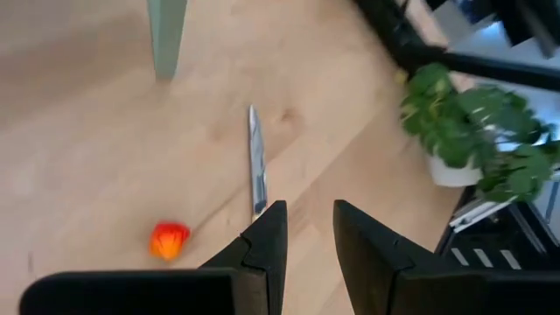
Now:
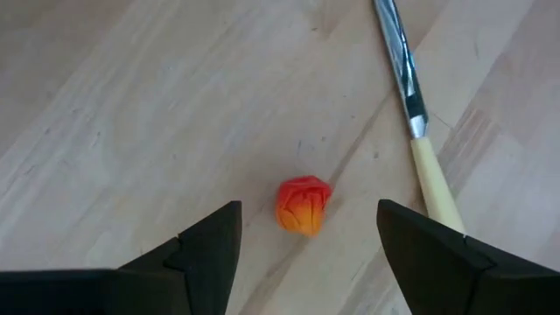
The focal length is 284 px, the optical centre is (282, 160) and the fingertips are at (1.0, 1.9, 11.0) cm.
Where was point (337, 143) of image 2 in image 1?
[204, 207]
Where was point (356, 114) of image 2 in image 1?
[221, 192]
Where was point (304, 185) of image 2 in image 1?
[172, 225]
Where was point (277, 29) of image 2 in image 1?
[184, 130]
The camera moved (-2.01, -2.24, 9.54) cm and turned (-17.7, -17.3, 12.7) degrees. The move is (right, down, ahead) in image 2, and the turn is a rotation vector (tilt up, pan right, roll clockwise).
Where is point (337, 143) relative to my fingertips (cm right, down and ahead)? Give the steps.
Match in image 1: (204, 207)
Lens distortion: small
Without the rotation = (204, 207) rotated by (17.7, 17.3, -12.7) degrees = (294, 125)
Disparity in x = 294 - 337 = -43 px
Pixels from centre = 294 - 282 = 12 px
Depth = (focal length * move right - pixels from centre * move ahead) / disparity = (284 * (-2.01) - 12 * 9.54) / (-43) = (-570.84 - 114.48) / (-43) = -685.32 / (-43) = 15.9 cm
Right of the camera = (x - centre x) * depth / focal length = (337 - 282) * 15.9 / 284 = 3.1 cm
Down from the camera = (y - centre y) * depth / focal length = (143 - 160) * 15.9 / 284 = -1.0 cm
Offset = (right, down, depth) - fingertips = (3.1, -1.0, 15.9) - (1.0, 1.9, 11.0) = (2.1, -2.9, 4.9) cm
Between the fingers? no
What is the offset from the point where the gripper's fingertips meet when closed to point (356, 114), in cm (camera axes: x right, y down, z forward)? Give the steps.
Match in image 1: (221, 192)
Lens distortion: small
Without the rotation = (221, 192) rotated by (17.7, 17.3, -12.7) degrees = (306, 107)
Disparity in x = 306 - 356 = -50 px
Pixels from centre = 306 - 282 = 24 px
Depth = (focal length * move right - pixels from centre * move ahead) / disparity = (284 * (-2.01) - 24 * 9.54) / (-50) = (-570.84 - 228.96) / (-50) = -799.8 / (-50) = 16.0 cm
Right of the camera = (x - centre x) * depth / focal length = (356 - 282) * 16.0 / 284 = 4.2 cm
Down from the camera = (y - centre y) * depth / focal length = (114 - 160) * 16.0 / 284 = -2.6 cm
Offset = (right, down, depth) - fingertips = (4.2, -2.6, 16.0) - (1.0, 1.9, 11.0) = (3.2, -4.5, 5.0) cm
Between the fingers? no
